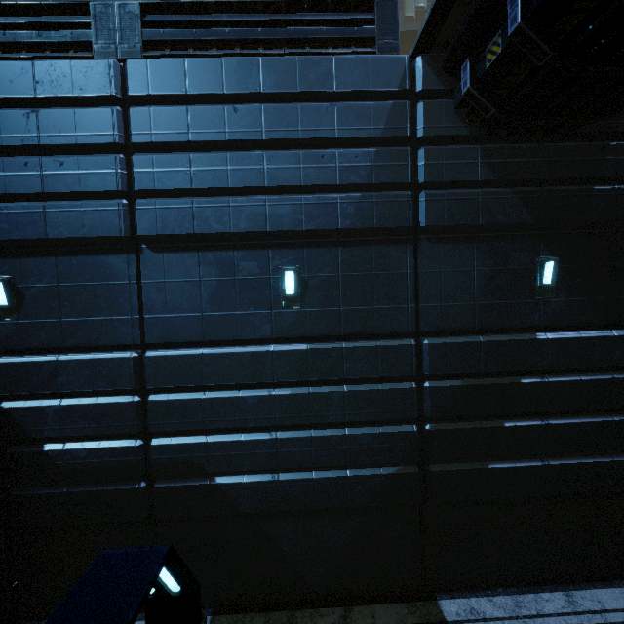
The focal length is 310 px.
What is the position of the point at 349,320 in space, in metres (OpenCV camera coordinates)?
(0.83, 0.18, 6.87)

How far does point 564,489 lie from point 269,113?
34.0ft

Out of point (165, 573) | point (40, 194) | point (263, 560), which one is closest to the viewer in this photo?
point (165, 573)

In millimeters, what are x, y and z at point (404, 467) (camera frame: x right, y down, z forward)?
(2038, 3440, 6902)

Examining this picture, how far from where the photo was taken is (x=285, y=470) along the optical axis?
694cm

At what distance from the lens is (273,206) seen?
21.3 feet

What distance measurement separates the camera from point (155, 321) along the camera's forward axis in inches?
265

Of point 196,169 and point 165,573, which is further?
point 196,169

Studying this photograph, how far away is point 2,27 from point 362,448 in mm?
11816

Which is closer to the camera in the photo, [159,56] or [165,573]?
[165,573]

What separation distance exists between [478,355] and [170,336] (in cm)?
669

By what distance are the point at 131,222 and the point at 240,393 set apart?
4.27 meters

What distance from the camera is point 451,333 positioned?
23.5ft

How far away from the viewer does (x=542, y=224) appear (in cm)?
675

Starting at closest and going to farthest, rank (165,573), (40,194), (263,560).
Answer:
(165,573), (40,194), (263,560)

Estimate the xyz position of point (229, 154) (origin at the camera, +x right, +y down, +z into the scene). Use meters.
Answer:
(-1.70, -3.24, 6.43)

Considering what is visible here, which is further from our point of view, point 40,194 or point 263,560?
point 263,560

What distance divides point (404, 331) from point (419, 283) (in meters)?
1.11

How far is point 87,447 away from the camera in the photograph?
6598mm

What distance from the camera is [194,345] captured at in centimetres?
699

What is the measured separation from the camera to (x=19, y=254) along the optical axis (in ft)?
21.6

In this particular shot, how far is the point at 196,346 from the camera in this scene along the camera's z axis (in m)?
6.99

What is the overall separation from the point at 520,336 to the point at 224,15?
30.9 ft
